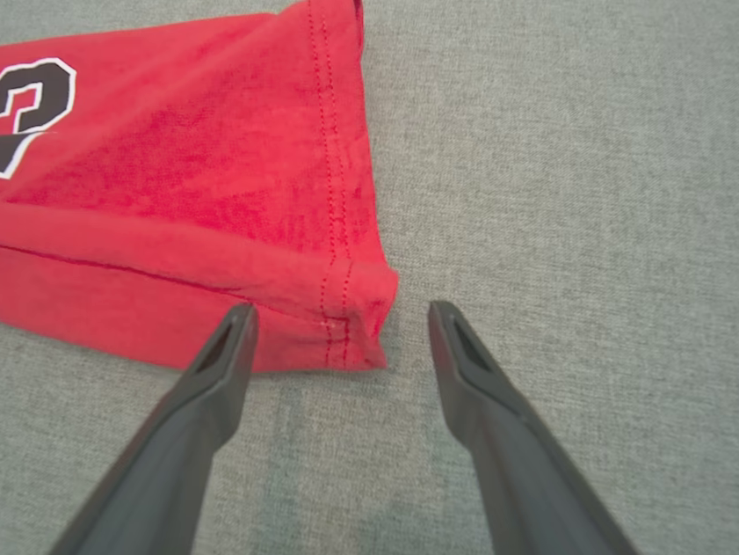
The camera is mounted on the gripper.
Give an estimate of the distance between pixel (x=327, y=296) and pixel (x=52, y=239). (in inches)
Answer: 4.1 in.
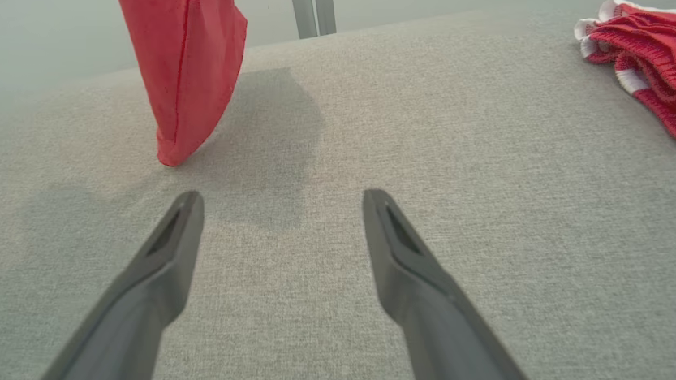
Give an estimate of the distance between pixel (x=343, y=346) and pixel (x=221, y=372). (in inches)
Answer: 2.6 in.
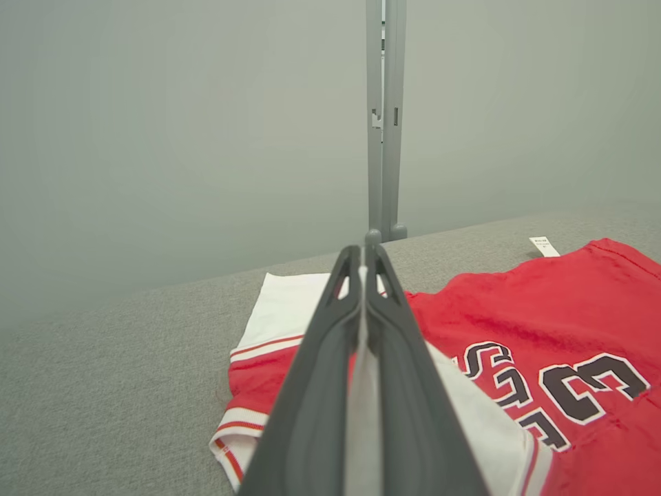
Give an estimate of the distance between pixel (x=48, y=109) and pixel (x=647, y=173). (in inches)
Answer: 58.2 in.
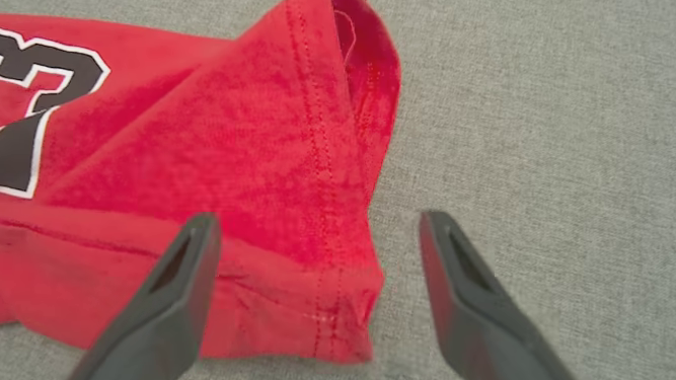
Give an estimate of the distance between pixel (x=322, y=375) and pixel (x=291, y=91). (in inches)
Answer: 4.1 in.
